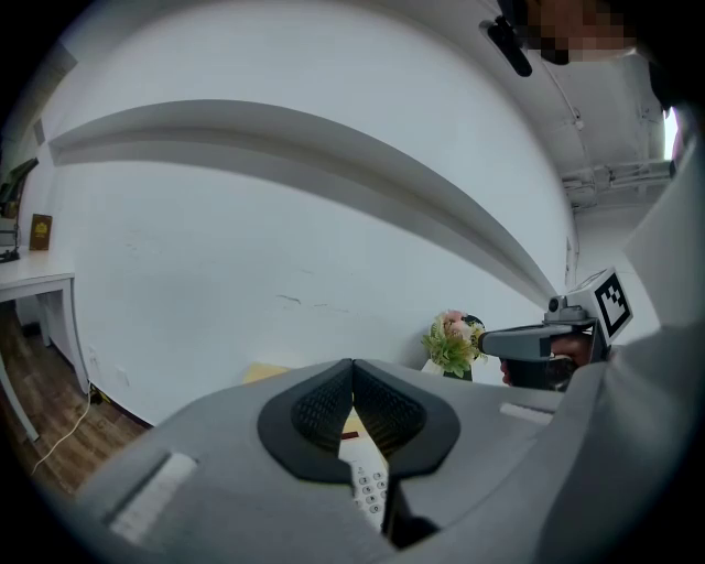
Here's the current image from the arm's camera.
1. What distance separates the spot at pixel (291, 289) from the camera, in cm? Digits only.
52.6
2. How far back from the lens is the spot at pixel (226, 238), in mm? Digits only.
456
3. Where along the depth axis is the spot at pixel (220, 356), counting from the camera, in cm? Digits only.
47.5
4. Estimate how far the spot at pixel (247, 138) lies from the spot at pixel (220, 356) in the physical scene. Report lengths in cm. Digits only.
79.3
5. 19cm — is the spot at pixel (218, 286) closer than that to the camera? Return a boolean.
false
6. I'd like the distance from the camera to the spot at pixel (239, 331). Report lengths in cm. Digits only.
48.9
